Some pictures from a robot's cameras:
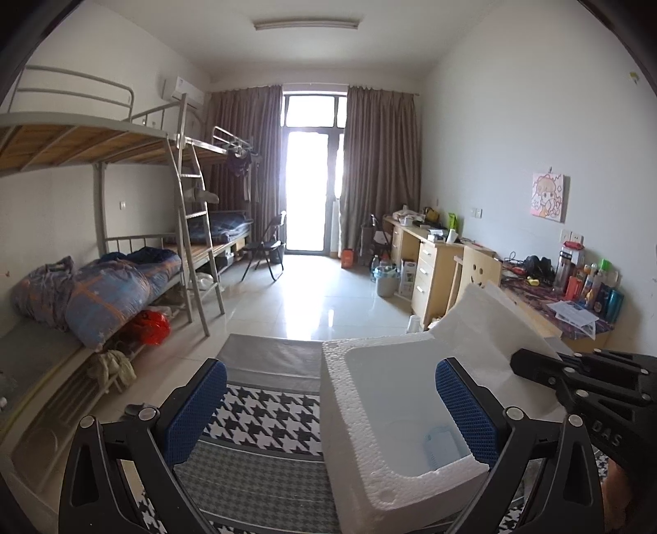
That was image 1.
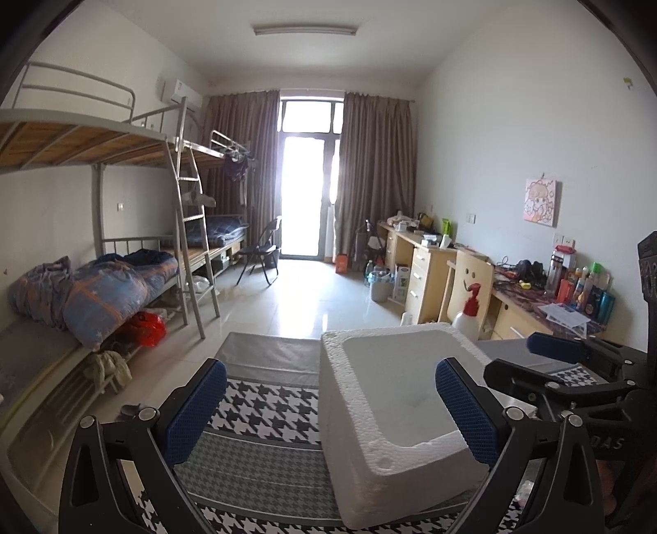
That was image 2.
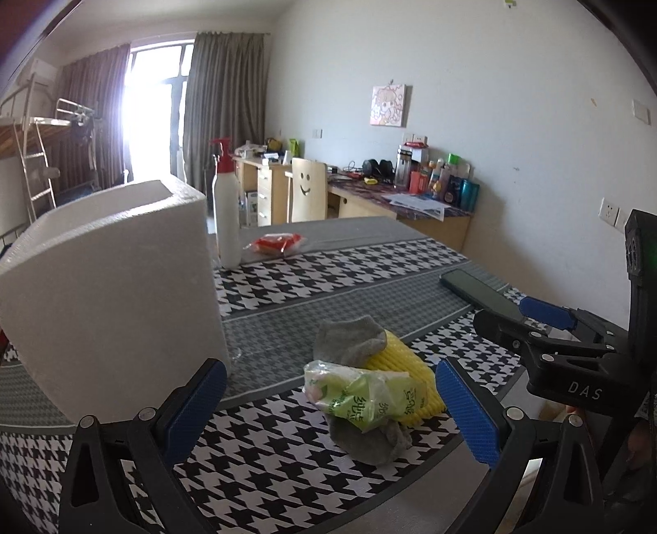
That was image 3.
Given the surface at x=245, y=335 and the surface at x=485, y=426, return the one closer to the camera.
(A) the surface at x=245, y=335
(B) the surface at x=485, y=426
B
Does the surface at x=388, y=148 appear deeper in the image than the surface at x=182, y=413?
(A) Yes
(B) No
A
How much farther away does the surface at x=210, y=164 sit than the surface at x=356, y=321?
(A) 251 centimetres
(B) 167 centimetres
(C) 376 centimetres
A
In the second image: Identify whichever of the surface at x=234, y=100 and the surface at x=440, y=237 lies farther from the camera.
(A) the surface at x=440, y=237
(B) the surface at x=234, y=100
B
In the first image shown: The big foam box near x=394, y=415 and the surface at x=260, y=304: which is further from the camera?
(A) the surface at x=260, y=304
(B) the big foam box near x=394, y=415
A
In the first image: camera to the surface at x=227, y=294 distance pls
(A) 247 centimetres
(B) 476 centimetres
A
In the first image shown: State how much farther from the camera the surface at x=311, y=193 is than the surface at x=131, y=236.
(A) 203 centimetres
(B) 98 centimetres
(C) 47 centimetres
A
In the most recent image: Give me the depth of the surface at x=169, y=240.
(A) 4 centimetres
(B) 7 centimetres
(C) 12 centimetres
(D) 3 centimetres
C
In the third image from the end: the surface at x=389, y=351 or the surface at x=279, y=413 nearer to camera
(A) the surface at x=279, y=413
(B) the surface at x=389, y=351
B
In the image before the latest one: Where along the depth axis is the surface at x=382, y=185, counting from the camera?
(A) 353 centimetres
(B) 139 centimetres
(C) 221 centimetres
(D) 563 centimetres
A
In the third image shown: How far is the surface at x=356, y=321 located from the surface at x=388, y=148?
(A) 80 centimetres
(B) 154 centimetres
B
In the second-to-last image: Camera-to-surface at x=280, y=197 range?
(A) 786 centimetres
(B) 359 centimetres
B
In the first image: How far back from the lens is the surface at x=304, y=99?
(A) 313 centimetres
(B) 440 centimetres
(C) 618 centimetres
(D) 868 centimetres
A
